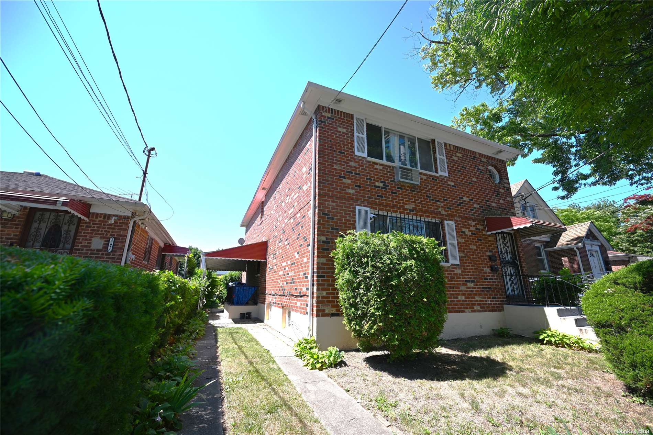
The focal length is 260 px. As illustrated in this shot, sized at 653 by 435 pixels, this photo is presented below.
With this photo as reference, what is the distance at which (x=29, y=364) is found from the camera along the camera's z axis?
1.07 meters

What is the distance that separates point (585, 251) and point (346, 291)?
58.3 ft

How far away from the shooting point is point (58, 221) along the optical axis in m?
7.82

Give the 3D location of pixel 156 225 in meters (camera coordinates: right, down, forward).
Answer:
(-6.79, 0.32, 10.55)

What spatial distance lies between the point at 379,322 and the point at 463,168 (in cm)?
711

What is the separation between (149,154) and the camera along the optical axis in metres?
15.2

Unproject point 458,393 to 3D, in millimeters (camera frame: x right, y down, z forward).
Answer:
(1875, 2497, 3744)

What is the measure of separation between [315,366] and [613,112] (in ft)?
22.9

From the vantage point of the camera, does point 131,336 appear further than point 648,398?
No

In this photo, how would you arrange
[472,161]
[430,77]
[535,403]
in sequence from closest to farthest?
1. [535,403]
2. [472,161]
3. [430,77]

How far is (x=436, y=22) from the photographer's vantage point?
10.9 metres

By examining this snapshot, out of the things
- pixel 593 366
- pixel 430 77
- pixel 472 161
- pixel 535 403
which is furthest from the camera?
pixel 430 77

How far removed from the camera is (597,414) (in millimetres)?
3223

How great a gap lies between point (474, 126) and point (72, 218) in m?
18.3

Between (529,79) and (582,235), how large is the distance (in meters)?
16.4

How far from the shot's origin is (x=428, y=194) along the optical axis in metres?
8.29

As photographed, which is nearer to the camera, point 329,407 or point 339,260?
point 329,407

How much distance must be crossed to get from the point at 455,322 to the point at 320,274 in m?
4.28

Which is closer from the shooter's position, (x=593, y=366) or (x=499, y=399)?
(x=499, y=399)

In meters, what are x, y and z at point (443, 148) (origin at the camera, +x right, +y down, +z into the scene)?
(4.03, -2.37, 9.12)

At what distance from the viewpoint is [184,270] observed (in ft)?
53.4

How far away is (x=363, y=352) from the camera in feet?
17.4

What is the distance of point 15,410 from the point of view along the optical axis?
104cm
